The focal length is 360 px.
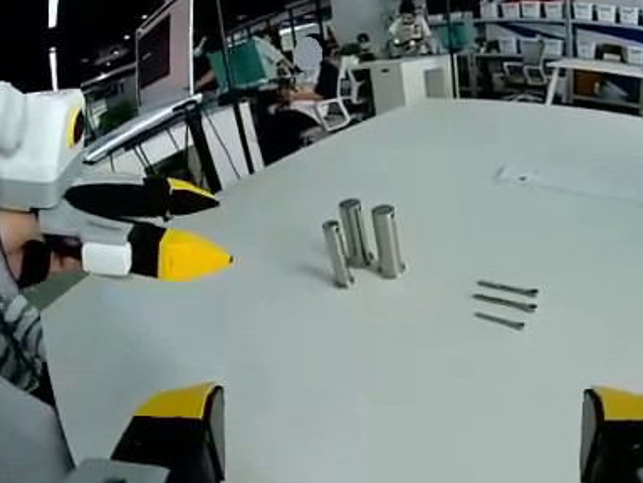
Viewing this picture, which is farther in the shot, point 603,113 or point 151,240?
point 603,113

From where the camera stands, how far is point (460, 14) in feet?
13.620

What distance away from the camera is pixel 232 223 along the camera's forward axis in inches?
19.58

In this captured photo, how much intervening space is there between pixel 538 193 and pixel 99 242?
453 mm

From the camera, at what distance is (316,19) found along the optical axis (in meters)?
5.345

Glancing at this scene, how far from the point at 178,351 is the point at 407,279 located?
0.216m

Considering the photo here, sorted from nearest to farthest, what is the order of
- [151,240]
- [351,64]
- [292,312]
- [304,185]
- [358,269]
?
[151,240]
[292,312]
[358,269]
[304,185]
[351,64]

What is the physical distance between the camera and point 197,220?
1.778 ft

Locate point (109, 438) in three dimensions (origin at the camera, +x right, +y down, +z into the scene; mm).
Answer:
(-175, 152, 213)

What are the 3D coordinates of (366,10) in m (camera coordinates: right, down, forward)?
(0.601, -3.859, 5.029)

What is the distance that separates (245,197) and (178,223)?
12.1 centimetres

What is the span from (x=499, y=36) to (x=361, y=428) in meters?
5.580

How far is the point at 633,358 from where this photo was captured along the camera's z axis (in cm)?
16.3

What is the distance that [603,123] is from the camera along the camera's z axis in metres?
0.606

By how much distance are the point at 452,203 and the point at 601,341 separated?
25.6cm

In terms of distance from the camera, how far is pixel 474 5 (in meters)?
2.912

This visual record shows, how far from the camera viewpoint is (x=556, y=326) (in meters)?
0.214

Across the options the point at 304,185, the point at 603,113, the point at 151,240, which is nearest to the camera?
the point at 151,240

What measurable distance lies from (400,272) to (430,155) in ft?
1.099

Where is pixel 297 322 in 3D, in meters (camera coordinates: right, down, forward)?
(-0.021, 0.068, 0.292)

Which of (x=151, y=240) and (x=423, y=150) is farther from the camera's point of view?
(x=423, y=150)

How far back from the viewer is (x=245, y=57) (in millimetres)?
1666
